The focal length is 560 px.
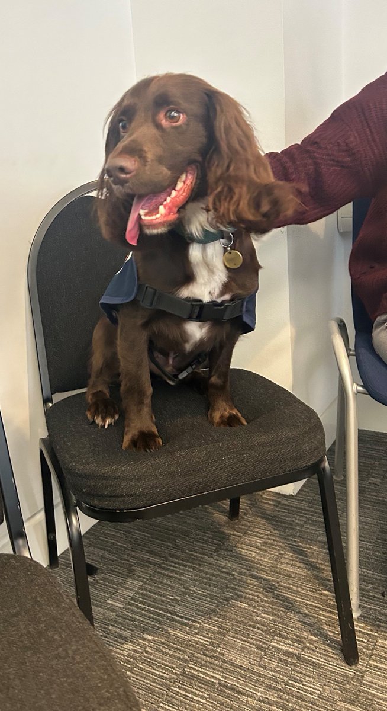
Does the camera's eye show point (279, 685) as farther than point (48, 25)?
No

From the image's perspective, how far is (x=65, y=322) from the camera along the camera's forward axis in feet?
4.27

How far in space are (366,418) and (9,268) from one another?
1361 millimetres

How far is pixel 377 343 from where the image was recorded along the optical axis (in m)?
1.23

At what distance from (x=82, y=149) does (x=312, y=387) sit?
1004mm

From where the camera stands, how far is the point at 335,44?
1.67m

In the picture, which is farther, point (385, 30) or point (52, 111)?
point (385, 30)

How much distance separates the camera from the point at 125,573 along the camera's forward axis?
1.42 meters

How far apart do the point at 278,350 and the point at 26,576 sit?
42.2 inches

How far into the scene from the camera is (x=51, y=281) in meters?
1.27

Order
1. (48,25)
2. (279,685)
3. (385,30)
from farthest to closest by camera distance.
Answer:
(385,30) → (48,25) → (279,685)

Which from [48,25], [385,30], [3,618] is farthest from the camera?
[385,30]

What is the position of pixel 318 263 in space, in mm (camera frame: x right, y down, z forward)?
(385, -283, 1742)

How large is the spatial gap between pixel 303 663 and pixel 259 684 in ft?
0.33

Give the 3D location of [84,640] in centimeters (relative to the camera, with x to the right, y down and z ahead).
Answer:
(-12, 32, 63)

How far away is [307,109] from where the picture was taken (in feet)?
5.12

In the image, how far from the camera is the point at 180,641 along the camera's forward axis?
3.93ft

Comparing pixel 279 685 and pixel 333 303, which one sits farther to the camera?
pixel 333 303

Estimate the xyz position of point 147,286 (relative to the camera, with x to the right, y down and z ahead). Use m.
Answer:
(-0.08, -0.12, 0.97)

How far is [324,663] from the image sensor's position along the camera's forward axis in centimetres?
113

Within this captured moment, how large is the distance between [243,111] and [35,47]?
2.23 feet

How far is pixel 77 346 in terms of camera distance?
52.1 inches

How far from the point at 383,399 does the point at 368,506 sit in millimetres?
633
